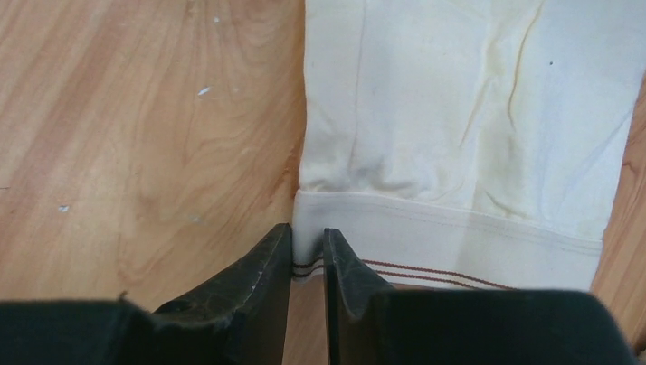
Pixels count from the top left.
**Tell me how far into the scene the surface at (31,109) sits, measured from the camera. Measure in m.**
0.122

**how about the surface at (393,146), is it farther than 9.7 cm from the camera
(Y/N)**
Y

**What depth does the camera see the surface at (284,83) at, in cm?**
14.6

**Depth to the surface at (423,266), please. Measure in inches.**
6.6

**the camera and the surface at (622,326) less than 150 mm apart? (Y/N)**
N

